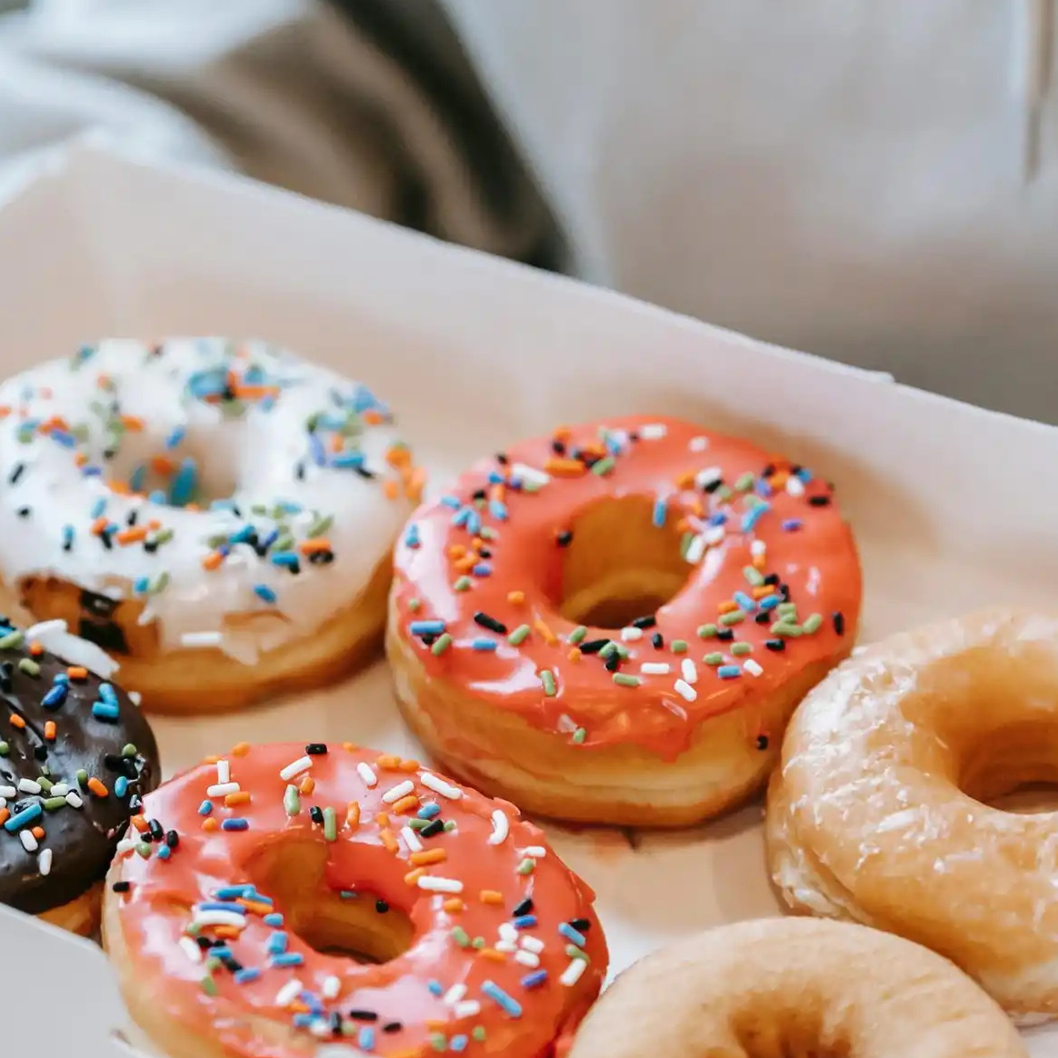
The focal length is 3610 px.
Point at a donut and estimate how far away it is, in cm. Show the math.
Location: (345, 923)
Endpoints: (108, 886), (605, 965)
Apparent span = √((605 − 108)² + (965 − 886)²) = 503 px
True span ≈ 8.8 cm
Distance = focal length × true span ÷ apparent span = 3610 × 8.8 ÷ 503 = 63.2 cm
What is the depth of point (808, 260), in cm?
73.7
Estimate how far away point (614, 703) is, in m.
0.670
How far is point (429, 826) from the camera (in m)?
0.649
